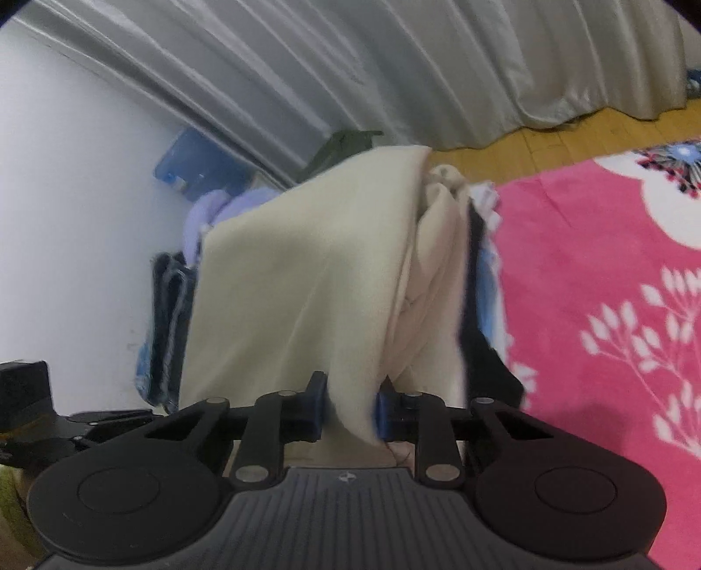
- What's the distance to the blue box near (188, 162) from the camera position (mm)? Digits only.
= 1175
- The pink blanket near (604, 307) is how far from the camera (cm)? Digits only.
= 18.5
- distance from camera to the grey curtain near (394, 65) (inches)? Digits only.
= 33.1
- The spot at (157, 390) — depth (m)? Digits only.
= 0.248
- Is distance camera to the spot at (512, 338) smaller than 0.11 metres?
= Nope.
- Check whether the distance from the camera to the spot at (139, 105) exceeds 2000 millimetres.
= Nope.
